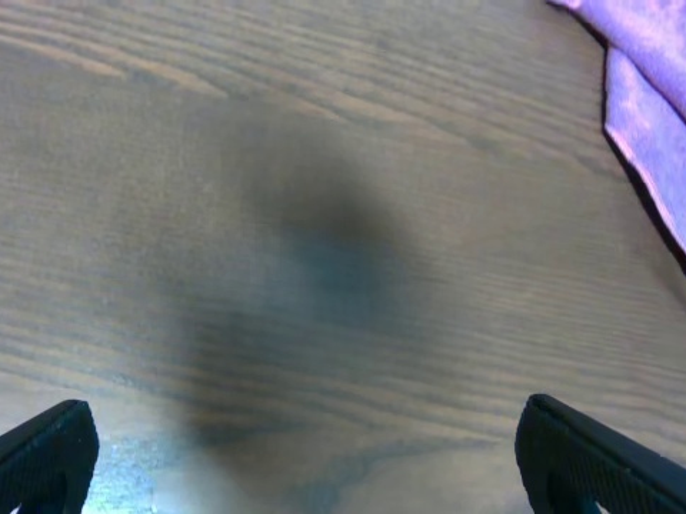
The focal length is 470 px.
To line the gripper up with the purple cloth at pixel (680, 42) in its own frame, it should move 11.8in right and 2.6in up.
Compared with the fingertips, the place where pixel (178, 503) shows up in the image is lower.
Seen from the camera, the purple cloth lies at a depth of 14.2in.
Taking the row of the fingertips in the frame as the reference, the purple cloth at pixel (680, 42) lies above it.
